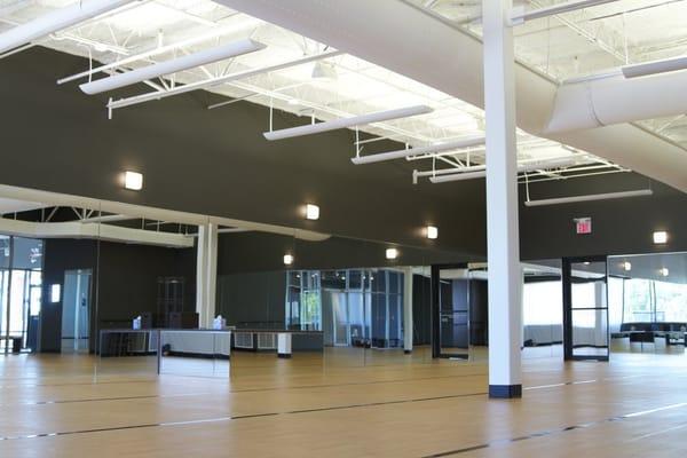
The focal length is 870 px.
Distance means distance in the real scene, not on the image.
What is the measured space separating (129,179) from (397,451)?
7.90m

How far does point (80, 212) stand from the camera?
1118 centimetres

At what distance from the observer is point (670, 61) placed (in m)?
8.97

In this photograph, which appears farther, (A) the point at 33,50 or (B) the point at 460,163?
(B) the point at 460,163

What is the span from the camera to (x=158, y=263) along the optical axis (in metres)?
12.2

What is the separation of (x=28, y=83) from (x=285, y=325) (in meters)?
5.74

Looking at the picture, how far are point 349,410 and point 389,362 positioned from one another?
9.35m

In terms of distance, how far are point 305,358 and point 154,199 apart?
3.95 meters

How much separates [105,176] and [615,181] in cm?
1165

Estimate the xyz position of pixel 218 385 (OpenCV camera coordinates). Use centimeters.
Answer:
(-142, 177, 987)

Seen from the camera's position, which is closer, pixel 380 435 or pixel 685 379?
pixel 380 435

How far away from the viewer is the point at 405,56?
8516mm

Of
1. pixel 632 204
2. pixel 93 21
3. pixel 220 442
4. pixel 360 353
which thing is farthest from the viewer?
pixel 632 204

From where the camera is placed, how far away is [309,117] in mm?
14609

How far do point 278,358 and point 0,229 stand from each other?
5007 mm

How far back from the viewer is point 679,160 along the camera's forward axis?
13.7 m

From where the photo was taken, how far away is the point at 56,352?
36.4 ft

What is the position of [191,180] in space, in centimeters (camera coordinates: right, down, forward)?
(-217, -70, 1245)

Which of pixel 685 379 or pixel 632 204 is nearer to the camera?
pixel 685 379

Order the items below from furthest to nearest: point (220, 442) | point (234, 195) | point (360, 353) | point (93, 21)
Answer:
1. point (360, 353)
2. point (234, 195)
3. point (93, 21)
4. point (220, 442)

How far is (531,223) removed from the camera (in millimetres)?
19906

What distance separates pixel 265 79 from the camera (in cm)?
1270

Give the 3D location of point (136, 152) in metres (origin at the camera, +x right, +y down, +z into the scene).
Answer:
(-2.77, -1.02, 11.66)
